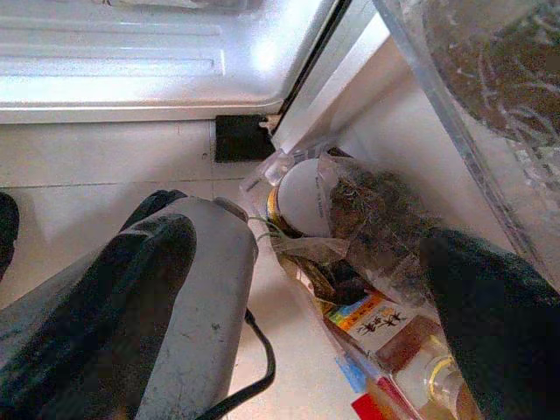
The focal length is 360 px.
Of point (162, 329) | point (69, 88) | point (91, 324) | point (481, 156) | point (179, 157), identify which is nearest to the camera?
point (91, 324)

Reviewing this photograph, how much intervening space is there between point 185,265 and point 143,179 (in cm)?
48.6

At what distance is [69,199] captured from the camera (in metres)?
0.522

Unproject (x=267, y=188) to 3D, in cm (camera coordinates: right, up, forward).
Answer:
(-2.0, 2.7, 55.1)

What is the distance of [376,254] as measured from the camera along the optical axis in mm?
372

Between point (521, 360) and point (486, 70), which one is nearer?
point (521, 360)

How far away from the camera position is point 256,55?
510mm

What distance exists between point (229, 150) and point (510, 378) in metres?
0.530

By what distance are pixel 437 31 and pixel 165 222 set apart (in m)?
0.115

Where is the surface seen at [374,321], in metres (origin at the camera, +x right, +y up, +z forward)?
(0.096, -0.118, 0.360)

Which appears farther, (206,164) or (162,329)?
(206,164)

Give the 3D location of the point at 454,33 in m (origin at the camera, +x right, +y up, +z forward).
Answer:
(0.059, 0.058, 0.119)

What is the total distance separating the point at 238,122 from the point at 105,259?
516mm

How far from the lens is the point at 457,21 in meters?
0.118

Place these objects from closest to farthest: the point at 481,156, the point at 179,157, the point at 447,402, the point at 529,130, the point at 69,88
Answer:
the point at 529,130
the point at 481,156
the point at 447,402
the point at 69,88
the point at 179,157

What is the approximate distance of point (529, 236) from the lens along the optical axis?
124mm

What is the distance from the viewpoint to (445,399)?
0.277 meters

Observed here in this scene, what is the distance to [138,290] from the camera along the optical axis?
6.7cm

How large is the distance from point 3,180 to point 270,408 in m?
0.507

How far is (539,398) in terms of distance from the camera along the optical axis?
0.063 meters

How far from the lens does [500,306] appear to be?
0.070 m

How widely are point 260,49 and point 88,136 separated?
286 millimetres
